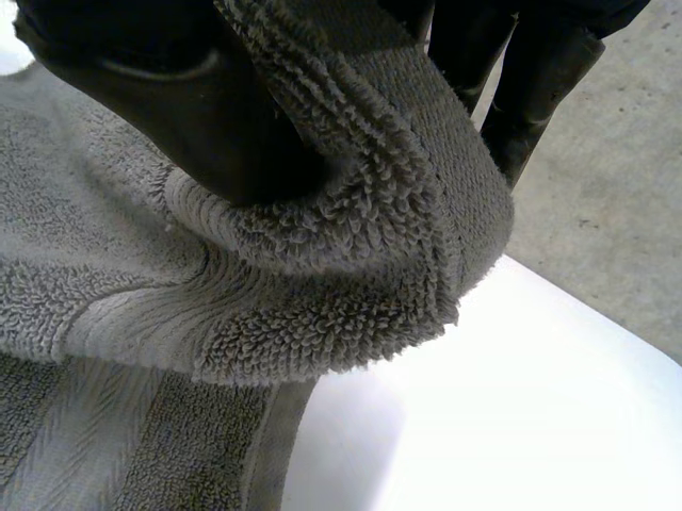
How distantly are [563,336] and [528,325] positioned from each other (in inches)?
2.18

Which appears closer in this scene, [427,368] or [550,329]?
[427,368]

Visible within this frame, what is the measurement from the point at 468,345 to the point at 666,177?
15.48 inches

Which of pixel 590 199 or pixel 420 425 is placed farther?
pixel 590 199

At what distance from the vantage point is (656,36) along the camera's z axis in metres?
0.54

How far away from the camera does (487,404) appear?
0.40m

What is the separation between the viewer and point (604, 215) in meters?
0.62

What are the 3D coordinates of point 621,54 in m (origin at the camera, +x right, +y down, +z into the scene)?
(0.385, -0.267, 0.563)

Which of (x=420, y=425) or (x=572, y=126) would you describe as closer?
(x=420, y=425)

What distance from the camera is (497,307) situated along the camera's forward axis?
53.1 centimetres

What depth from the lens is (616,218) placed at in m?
0.61

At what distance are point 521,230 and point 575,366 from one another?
248 mm

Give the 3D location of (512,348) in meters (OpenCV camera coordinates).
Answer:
(0.200, 0.111, 0.478)

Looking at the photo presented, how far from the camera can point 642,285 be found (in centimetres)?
61.9

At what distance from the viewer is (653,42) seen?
54.5cm

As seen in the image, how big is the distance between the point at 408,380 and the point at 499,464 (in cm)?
10.4

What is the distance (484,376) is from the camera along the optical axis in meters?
0.43

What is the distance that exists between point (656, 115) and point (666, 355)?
1.154ft

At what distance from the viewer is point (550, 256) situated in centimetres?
66.5

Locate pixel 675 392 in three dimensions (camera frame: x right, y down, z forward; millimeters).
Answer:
(429, 178, 528)

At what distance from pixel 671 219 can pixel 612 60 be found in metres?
0.24
